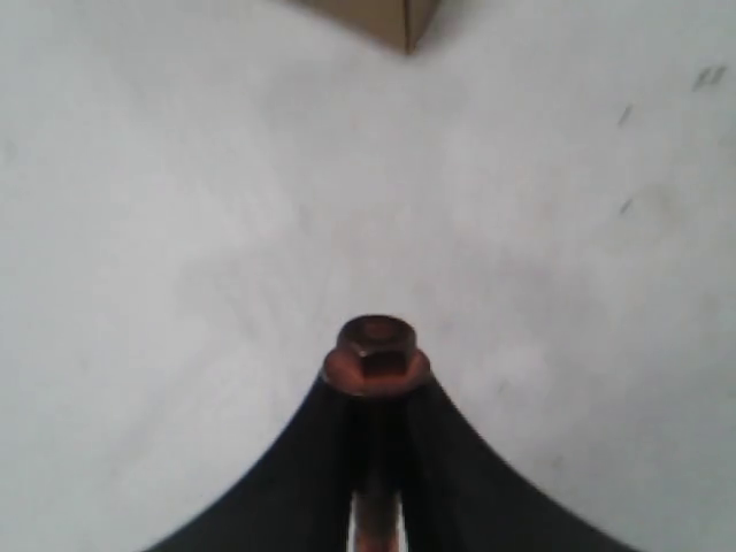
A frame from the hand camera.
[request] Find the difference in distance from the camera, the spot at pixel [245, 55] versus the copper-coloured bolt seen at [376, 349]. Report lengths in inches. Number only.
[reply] 5.8
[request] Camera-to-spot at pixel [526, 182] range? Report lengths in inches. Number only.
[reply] 8.7
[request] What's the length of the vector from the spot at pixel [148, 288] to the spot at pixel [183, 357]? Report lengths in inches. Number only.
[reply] 1.3
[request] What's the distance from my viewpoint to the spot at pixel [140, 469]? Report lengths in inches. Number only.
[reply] 9.1
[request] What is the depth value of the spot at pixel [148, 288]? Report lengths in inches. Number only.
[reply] 9.4
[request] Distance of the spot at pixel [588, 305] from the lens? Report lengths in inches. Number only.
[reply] 8.5
